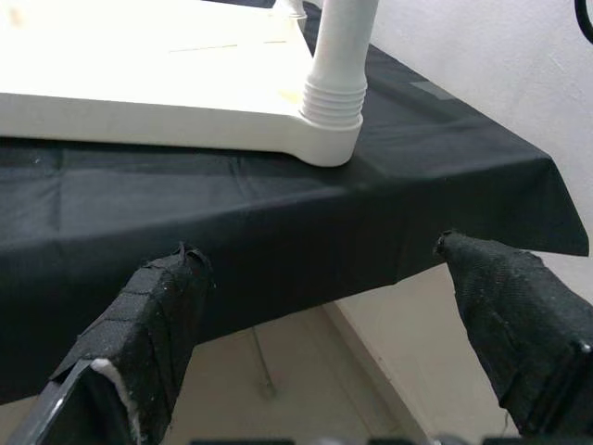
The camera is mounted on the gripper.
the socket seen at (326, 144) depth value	28.2 cm
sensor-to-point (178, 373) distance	8.2 cm
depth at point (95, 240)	20.7 cm
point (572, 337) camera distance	6.2 cm
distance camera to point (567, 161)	42.7 cm
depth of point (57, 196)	22.2 cm
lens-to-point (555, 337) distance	6.4 cm
